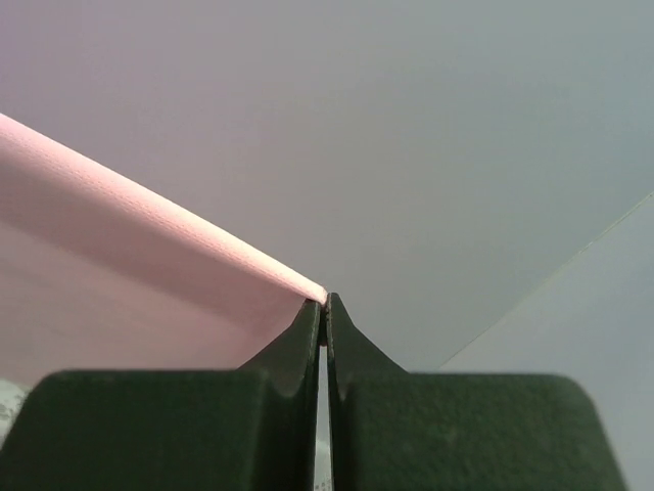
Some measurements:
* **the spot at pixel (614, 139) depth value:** 425 millimetres
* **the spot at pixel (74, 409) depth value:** 32 millimetres
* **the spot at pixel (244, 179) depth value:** 446 millimetres
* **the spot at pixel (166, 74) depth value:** 390 millimetres
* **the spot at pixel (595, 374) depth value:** 409 millimetres
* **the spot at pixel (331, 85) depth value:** 398 millimetres
